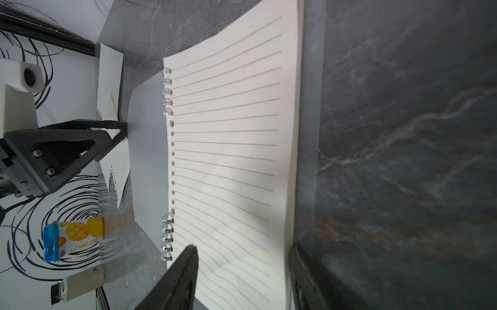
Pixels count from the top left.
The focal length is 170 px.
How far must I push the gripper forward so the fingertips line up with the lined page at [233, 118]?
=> 5.4 centimeters
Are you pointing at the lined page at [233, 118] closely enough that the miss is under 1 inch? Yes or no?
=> no
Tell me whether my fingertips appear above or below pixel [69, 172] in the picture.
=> below
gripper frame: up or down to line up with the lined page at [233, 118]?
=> up
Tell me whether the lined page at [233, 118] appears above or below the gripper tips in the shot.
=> above
